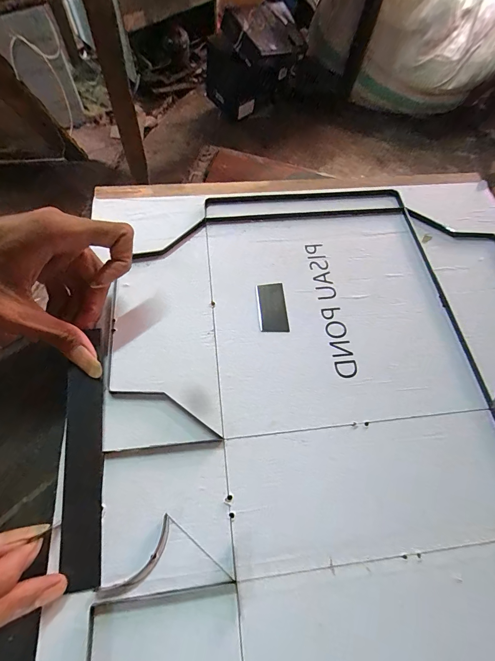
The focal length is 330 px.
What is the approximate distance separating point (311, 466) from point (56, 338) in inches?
7.76

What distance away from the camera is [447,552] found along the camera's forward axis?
204mm

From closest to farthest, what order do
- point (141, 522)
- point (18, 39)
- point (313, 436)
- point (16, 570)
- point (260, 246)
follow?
point (16, 570) → point (141, 522) → point (313, 436) → point (260, 246) → point (18, 39)

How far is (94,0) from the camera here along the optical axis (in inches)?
27.16

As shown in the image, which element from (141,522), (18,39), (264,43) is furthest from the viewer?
(264,43)

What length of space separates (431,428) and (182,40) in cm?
208.8

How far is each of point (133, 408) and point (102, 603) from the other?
110mm

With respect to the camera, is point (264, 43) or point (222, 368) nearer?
point (222, 368)

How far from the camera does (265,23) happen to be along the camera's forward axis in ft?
4.438

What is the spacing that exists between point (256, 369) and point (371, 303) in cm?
11.7

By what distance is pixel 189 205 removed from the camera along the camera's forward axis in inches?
12.76

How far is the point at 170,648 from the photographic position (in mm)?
179

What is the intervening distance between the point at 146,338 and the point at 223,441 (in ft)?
0.330

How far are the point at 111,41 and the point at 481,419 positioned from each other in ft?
3.378

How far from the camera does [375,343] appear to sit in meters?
0.267

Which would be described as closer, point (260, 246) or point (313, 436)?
point (313, 436)

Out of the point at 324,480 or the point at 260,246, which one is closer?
the point at 324,480

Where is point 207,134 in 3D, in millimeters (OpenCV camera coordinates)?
(-184, -905, 1522)

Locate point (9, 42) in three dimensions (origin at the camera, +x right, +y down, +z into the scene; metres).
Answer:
(-0.847, -1.025, 1.172)

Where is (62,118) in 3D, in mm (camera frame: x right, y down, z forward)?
(-764, -876, 1361)

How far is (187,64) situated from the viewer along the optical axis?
1.687 metres

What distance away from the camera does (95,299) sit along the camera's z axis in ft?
0.810

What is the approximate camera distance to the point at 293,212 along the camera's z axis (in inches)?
12.93
